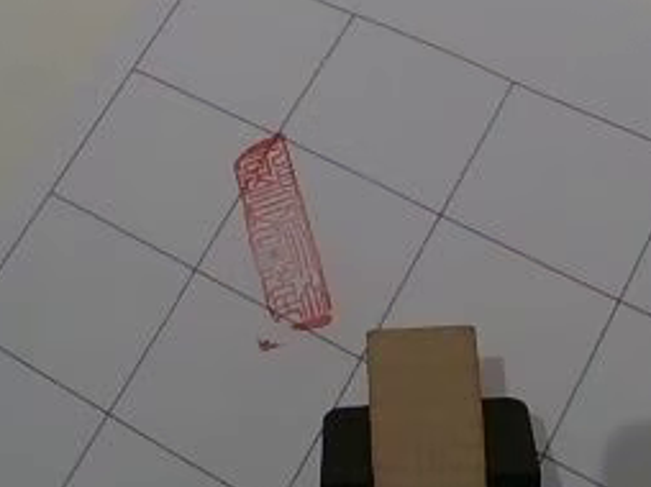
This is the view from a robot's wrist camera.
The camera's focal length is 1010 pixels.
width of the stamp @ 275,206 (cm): 1.3
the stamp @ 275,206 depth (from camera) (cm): 20.0
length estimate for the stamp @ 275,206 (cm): 3.9
